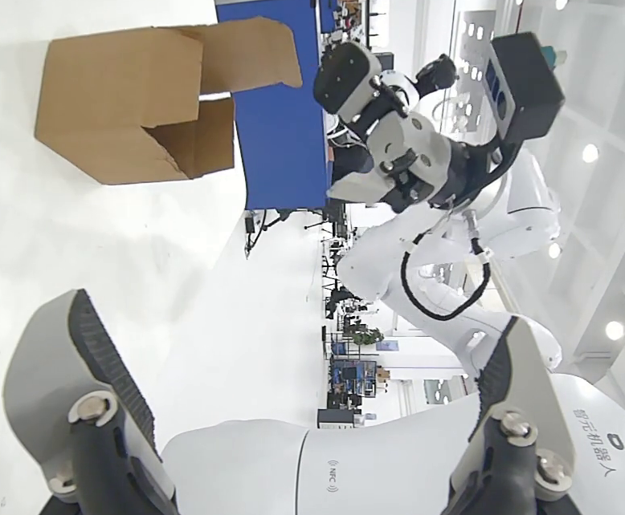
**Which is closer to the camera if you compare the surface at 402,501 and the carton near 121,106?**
It looks like the carton near 121,106 is nearer.

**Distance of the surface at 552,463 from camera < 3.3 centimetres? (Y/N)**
N

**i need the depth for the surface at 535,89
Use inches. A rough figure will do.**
10 inches, roughly.

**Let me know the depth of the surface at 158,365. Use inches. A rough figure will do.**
Approximately 16 inches.

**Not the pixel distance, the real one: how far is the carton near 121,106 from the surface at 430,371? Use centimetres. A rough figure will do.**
About 704 centimetres, straight-line.

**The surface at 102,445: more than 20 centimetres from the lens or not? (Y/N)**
N

